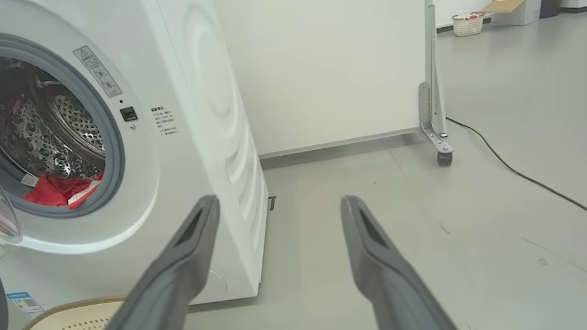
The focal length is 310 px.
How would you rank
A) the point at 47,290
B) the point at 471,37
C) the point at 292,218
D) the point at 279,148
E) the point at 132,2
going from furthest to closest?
the point at 471,37, the point at 279,148, the point at 292,218, the point at 47,290, the point at 132,2

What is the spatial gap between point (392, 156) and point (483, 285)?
0.517 metres

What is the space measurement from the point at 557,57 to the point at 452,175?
1056 millimetres

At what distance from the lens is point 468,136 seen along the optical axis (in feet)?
3.346

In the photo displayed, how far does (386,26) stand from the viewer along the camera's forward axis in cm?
91.4

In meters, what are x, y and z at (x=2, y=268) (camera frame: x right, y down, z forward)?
(-0.581, 0.207, 0.557)

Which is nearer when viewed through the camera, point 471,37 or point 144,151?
point 144,151

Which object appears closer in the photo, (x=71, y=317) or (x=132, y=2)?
(x=132, y=2)

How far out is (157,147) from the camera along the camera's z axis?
17.69 inches

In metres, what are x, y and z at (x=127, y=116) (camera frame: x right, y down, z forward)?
(-0.239, -0.071, 0.434)

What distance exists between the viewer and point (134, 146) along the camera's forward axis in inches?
18.01

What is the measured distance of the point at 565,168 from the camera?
777 millimetres

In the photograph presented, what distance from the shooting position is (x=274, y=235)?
790 millimetres

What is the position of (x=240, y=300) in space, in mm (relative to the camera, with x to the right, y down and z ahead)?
(-109, 276, 625)

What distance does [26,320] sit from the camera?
2.273 feet

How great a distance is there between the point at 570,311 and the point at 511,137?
0.601m

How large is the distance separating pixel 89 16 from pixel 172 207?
0.291 meters

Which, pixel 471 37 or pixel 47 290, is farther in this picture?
pixel 471 37

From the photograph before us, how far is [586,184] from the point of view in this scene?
710 millimetres

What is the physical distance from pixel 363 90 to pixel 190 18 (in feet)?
2.014

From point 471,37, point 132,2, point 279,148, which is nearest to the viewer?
point 132,2

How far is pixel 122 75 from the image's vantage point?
407mm

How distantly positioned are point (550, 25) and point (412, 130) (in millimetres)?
1618
